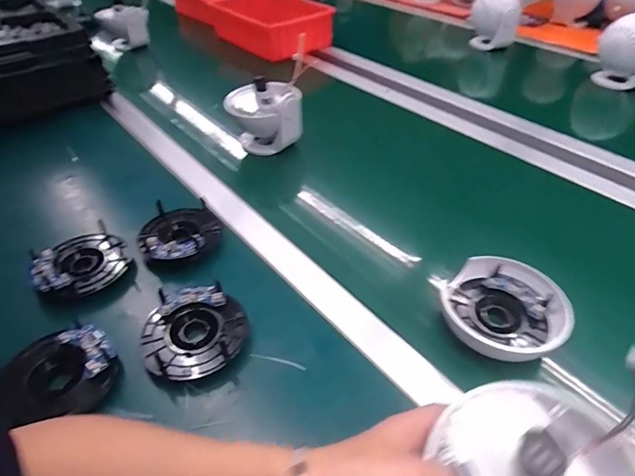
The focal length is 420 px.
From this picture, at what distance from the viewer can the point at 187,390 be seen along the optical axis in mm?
392

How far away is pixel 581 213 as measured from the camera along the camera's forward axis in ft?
2.609

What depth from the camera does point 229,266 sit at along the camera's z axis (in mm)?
489

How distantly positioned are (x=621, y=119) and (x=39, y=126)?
116.6 cm

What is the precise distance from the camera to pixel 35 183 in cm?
70.5

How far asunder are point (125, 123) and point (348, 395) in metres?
0.625

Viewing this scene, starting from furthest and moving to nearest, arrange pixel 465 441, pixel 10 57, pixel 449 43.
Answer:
pixel 449 43 → pixel 10 57 → pixel 465 441

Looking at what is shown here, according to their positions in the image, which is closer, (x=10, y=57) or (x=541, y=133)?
(x=10, y=57)

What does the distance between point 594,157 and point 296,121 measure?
0.546m

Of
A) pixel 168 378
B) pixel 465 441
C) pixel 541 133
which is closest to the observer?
pixel 465 441

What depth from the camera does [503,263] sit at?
453 mm

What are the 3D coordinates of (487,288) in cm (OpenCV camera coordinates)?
(18.2, 5.4, 45.3)

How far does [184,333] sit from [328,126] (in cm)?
44.0

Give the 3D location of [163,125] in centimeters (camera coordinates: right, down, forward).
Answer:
(-26.0, -19.1, 71.6)

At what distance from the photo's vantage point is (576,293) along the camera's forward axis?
82.0 centimetres

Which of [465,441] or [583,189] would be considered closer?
[465,441]

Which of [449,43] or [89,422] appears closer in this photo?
[89,422]

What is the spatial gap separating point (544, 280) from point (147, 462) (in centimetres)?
38.8

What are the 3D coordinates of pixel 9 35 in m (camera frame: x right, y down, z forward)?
(-0.602, -0.396, 0.829)

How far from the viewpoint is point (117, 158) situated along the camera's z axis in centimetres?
70.5

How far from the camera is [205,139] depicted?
0.740 meters

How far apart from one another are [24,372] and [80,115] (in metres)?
0.554

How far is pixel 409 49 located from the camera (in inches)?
56.88
